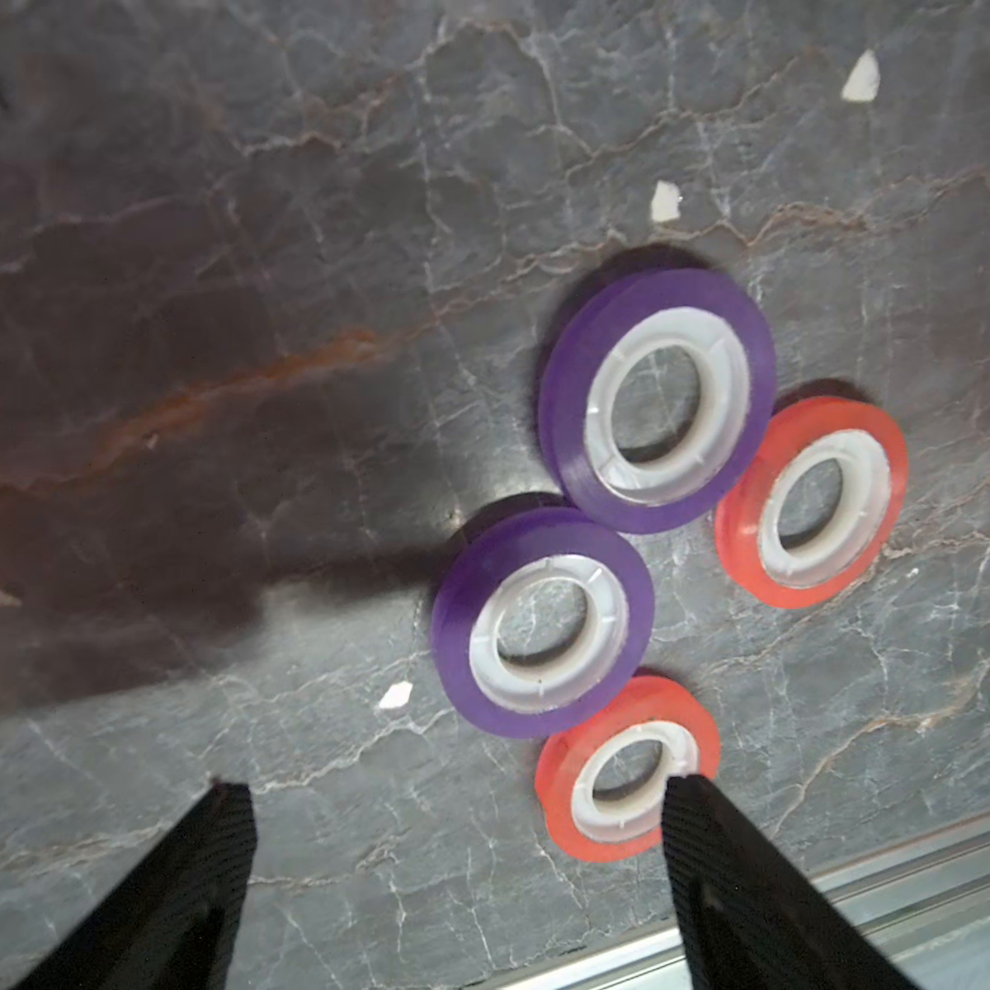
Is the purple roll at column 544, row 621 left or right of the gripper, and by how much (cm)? Maybe 2.1 cm right.
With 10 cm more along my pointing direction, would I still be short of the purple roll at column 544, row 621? No.
